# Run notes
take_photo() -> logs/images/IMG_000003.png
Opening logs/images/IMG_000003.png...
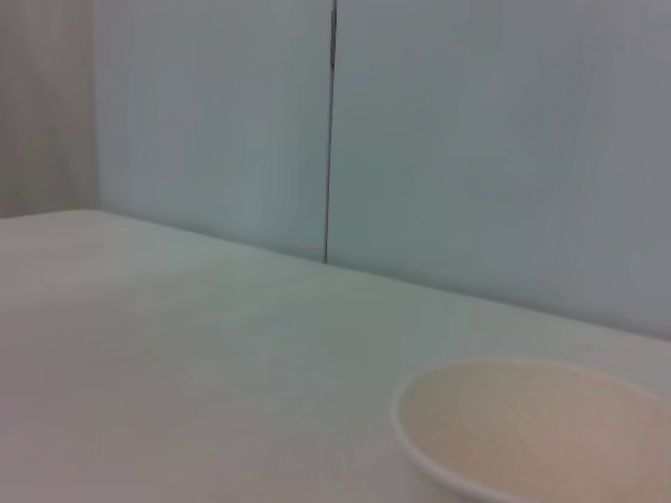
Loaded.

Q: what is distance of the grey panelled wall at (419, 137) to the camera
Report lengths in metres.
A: 0.565m.
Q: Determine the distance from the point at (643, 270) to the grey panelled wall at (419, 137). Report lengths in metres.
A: 0.212m.
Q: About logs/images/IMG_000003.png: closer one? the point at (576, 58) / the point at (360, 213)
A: The point at (576, 58).
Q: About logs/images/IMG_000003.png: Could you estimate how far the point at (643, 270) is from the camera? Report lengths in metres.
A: 0.481m.
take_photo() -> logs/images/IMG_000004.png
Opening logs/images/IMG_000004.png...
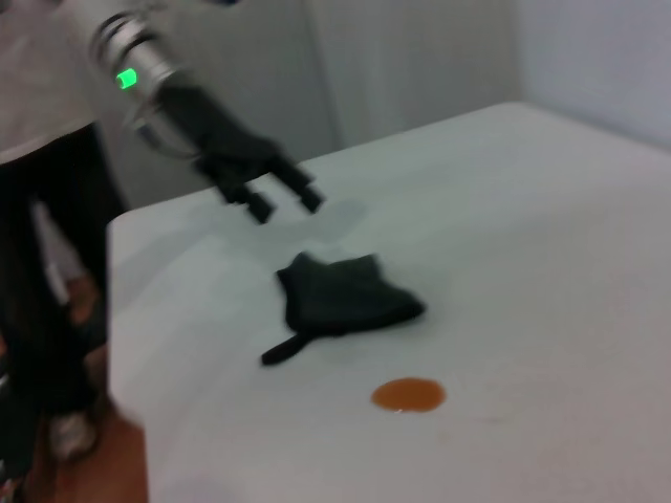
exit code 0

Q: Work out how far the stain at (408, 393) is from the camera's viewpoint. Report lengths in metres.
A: 0.431m.
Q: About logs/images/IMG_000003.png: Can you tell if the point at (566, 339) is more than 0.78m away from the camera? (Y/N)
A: N.
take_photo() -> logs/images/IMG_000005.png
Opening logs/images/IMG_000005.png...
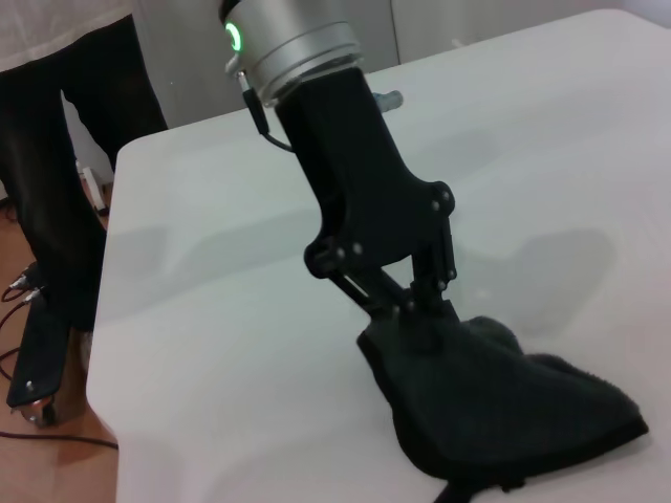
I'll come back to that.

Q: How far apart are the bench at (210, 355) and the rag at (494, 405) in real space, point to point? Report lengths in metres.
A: 0.190m.
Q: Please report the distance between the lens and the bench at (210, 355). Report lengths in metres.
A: 0.414m.
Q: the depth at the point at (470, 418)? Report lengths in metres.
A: 0.311m.
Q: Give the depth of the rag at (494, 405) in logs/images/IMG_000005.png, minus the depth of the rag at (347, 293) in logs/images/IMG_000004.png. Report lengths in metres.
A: -0.214m.
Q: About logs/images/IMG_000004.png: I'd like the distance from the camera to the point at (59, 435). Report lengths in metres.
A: 1.512m.
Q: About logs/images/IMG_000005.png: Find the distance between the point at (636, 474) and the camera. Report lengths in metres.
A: 0.303m.
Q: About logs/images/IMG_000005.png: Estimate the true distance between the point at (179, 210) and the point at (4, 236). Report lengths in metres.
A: 1.825m.
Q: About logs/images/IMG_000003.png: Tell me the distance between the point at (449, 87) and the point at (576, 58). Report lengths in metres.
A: 0.104m.
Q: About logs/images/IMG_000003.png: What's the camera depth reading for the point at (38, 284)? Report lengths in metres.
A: 0.561m.
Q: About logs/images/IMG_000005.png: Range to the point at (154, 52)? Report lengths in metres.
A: 1.831m.
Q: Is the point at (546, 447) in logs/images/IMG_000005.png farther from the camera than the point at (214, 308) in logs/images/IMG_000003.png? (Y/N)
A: N.
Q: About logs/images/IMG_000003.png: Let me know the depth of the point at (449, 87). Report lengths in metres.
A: 0.540m.
